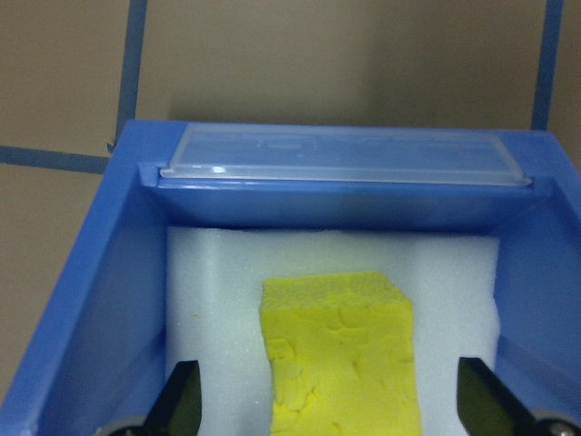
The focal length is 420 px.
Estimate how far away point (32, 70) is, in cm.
23.9
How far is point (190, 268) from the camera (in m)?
0.212
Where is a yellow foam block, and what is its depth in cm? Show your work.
Position in the image: (338, 331)
Endpoints: (271, 361), (412, 352)
Size in the image = √((412 − 271)² + (361 − 352)²) = 141 px
Real size ≈ 5.3 cm
Distance = focal length × real size / size in the image = 420 × 5.3 / 141 = 15.8 cm
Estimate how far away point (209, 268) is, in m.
0.212
